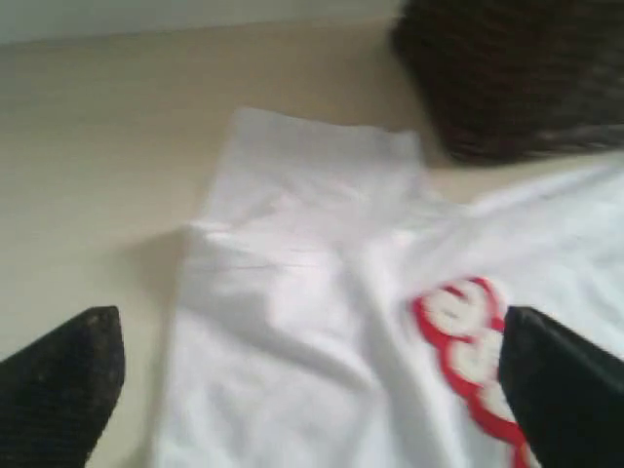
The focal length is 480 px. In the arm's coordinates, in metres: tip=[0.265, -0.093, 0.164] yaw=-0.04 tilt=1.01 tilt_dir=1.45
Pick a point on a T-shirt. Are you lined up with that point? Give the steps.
T-shirt: pixel (292, 292)
Going straight down, the gripper lands: below the picture
Gap right in the picture ~ 0.012 m
Gap up in the picture ~ 0.111 m
Picture right, in the arm's axes = (cos(yaw), sin(yaw)) = (cos(-0.04), sin(-0.04)) = (0.999, -0.040)
Picture up, in the arm's axes = (-sin(yaw), cos(yaw)) = (0.040, 0.999)
Move = gap right * picture right + gap up * picture up = 0.012 * (0.999, -0.040) + 0.111 * (0.040, 0.999) = (0.016, 0.110) m
Target = tip + move = (0.265, -0.093) + (0.016, 0.110) = (0.281, 0.017) m
Distance to move = sqrt(0.016**2 + 0.110**2) = 0.111 m
Lined up (within 0.02 m)? 0.111 >= 0.02, so no
